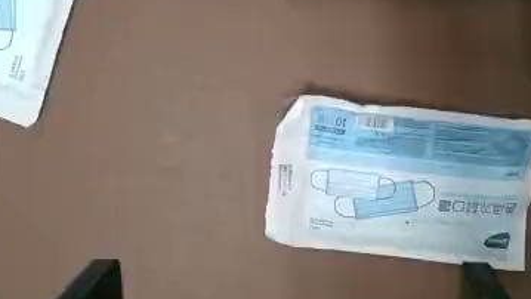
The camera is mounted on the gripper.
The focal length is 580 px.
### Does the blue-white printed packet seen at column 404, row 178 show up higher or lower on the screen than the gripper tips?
Higher.

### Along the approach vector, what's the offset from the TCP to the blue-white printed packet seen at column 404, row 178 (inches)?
13.9 inches.

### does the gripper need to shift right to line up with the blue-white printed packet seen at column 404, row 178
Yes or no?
Yes.

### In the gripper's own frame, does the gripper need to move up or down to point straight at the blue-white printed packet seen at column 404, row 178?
Down.

